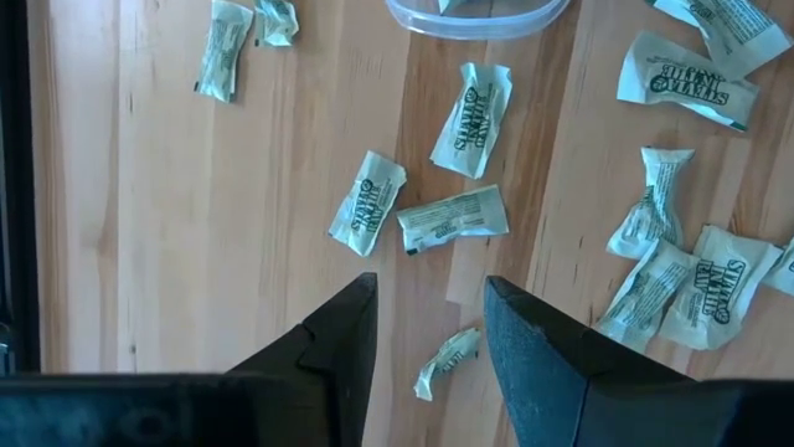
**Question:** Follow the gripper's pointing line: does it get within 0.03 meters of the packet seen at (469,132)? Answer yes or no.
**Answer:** No.

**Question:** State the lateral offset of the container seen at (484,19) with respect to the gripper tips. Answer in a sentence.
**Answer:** It comes to 0.035 meters right.

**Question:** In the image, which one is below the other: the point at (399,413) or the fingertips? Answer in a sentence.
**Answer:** In the image, the point at (399,413) is below the fingertips.

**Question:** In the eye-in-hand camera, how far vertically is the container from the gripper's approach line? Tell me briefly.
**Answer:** Target offset 0.087 meters up.

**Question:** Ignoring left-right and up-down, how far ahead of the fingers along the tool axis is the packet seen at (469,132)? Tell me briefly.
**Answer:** Around 0.130 meters to go.

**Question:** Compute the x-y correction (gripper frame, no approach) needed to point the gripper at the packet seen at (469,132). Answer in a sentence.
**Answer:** You'd move 0.028 meters right and 0.029 meters up.

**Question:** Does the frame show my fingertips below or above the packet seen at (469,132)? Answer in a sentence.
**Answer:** In the frame, the fingertips are below the packet seen at (469,132).

